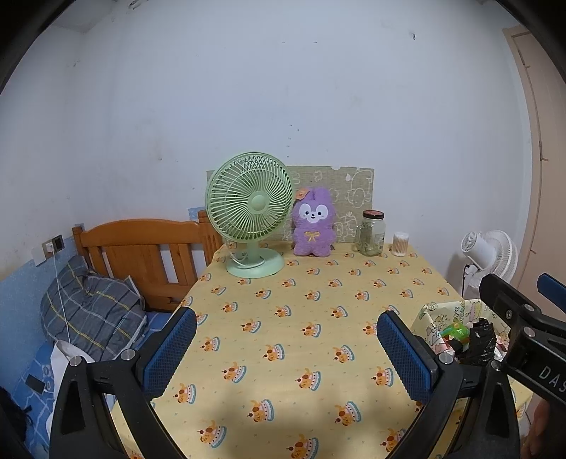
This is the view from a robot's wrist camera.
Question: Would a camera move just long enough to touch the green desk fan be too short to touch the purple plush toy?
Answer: yes

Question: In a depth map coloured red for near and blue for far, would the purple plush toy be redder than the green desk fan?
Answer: no

